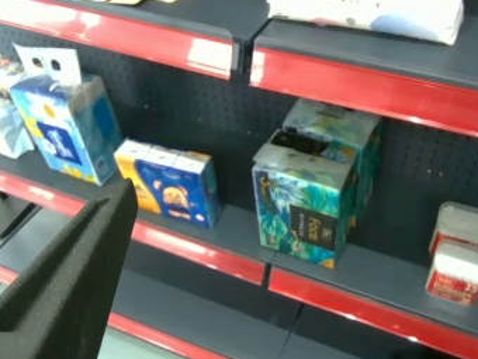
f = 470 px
object width the teal box near (66, 111) - 14.5 cm.
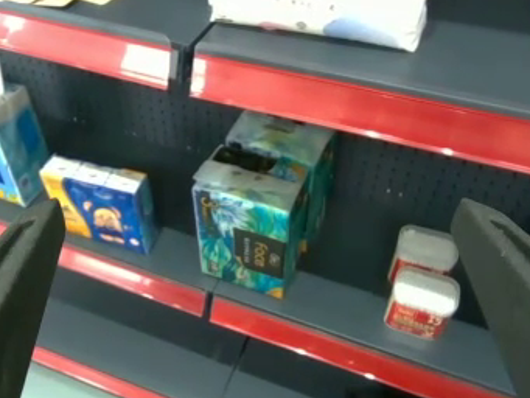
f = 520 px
object width the small jar near (421, 307) - 7.8 cm.
